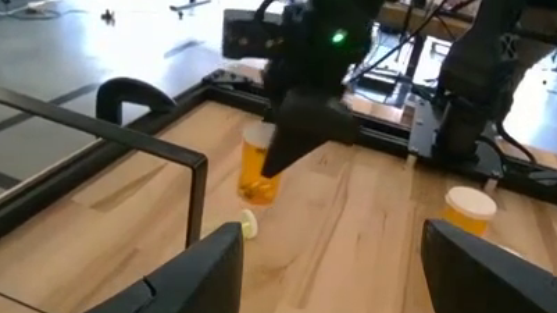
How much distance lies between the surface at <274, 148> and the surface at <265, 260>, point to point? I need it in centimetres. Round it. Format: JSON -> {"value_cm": 10}
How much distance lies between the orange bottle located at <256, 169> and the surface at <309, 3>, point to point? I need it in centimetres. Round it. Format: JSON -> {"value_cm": 15}
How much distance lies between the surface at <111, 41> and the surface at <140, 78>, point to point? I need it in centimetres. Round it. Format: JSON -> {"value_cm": 69}
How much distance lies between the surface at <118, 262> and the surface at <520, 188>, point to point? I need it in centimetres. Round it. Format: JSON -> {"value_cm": 50}
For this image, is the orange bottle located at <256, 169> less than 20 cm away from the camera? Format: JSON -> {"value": false}
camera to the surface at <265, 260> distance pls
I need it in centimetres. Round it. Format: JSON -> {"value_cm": 40}
